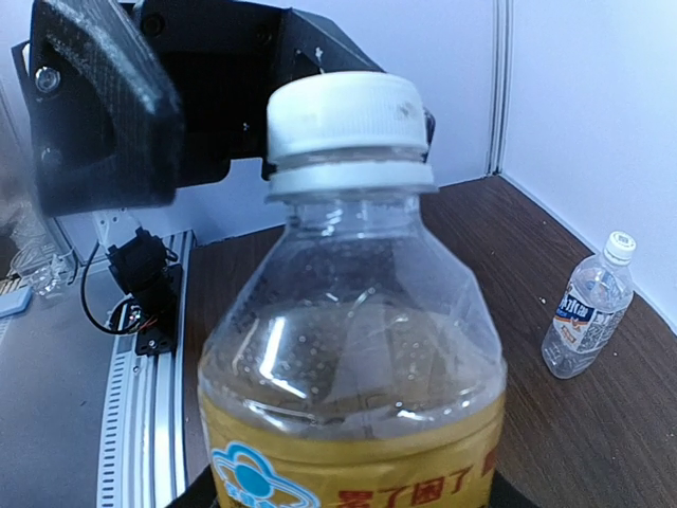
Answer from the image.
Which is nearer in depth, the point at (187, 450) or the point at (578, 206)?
The point at (187, 450).
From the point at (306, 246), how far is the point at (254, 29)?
About 9.3 centimeters.
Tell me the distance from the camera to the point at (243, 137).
About 12.9 centimeters.
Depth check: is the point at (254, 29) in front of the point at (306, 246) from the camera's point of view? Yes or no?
No.
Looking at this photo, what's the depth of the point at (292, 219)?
About 6.5 centimeters.
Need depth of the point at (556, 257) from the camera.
About 54.4 centimeters.
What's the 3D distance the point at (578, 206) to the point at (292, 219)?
About 70.5 centimeters.
